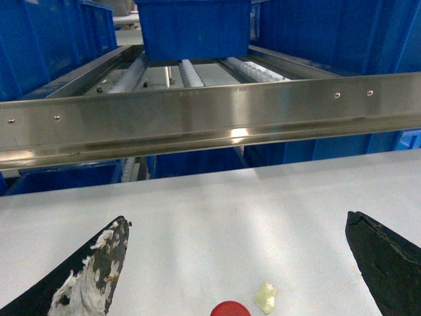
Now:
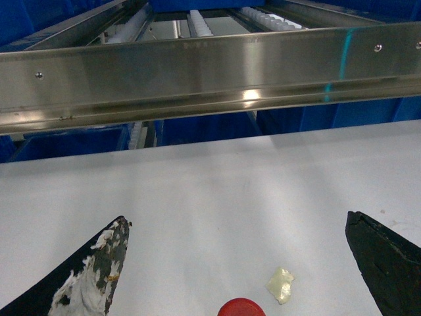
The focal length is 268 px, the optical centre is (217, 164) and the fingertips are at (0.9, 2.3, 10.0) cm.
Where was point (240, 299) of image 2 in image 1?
[228, 302]
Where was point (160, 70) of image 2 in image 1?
[158, 113]
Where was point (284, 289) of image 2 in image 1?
[269, 301]
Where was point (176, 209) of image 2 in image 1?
[170, 233]
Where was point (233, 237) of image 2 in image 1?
[222, 257]
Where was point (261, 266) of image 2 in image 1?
[247, 282]
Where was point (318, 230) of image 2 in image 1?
[298, 249]
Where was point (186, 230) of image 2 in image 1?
[179, 252]
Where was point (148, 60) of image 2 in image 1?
[148, 105]
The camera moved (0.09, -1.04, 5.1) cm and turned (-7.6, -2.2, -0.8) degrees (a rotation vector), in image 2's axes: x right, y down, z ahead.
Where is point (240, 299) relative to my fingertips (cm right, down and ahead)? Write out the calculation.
Match in image 1: (228, 302)
Lens distortion: small
Without the rotation = (228, 302) rotated by (7.6, 2.2, 0.8) degrees = (236, 260)
Parallax in y = 260 - 299 = -39 px
Pixels from centre = 260 - 164 = 96 px
Depth = (focal length × move down - pixels from centre × move ahead) / parallax = (268 × (-1.04) - 96 × 5.1) / (-39) = (-278.72 - 489.6) / (-39) = -768.32 / (-39) = 19.7 cm
Right of the camera ≈ 1.7 cm
Down from the camera ≈ 10.1 cm
Offset = (right, down, depth) - fingertips = (1.7, 10.1, 19.7) - (0.9, 2.3, 10.0) = (0.8, 7.8, 9.7) cm
Would the fingertips close on that exact spot? no
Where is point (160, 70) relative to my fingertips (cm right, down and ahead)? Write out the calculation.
Match in image 1: (158, 113)
Lens distortion: small
Without the rotation = (158, 113) rotated by (7.6, 2.2, 0.8) degrees = (168, 75)
Parallax in x = 168 - 160 = 8 px, too small to triangulate
Depth ≈ 31.7 cm
Right of the camera = (x - centre x) × depth / focal length = (160 - 217) × 31.7 / 268 = -6.7 cm
Down from the camera = (y - centre y) × depth / focal length = (70 - 164) × 31.7 / 268 = -11.1 cm
Offset = (right, down, depth) - fingertips = (-6.7, -11.1, 31.7) - (0.9, 2.3, 10.0) = (-7.6, -13.4, 21.7) cm
Would the fingertips close on that exact spot? no
